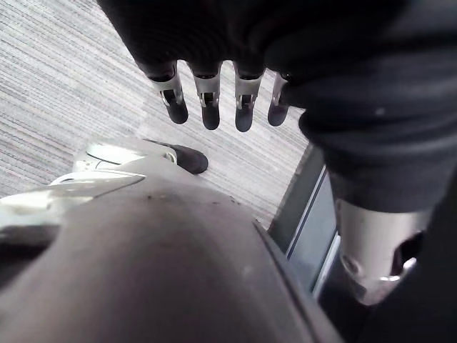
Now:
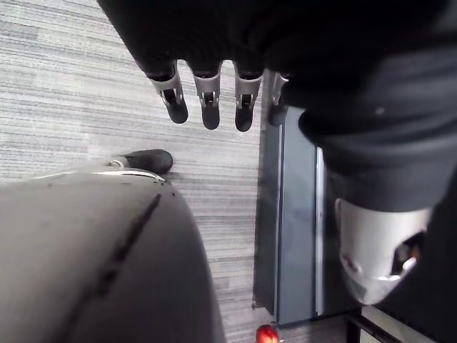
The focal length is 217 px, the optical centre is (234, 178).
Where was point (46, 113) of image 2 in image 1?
[120, 80]
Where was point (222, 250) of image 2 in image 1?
hidden
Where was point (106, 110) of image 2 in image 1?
hidden
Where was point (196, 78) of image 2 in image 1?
on the gripper
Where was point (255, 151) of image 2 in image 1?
[282, 190]
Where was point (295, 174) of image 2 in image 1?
[313, 227]
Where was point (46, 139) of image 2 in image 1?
[108, 102]
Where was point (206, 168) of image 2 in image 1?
[233, 186]
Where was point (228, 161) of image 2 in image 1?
[255, 188]
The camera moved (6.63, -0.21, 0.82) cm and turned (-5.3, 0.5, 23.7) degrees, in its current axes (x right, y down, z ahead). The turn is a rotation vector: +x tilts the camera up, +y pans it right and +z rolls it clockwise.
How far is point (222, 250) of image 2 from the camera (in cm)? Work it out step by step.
Match in image 1: hidden, so can't triangulate
Depth ≈ 60.5 cm
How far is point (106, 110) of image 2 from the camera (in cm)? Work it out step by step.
Match in image 1: hidden, so can't triangulate
Depth ≈ 51.4 cm
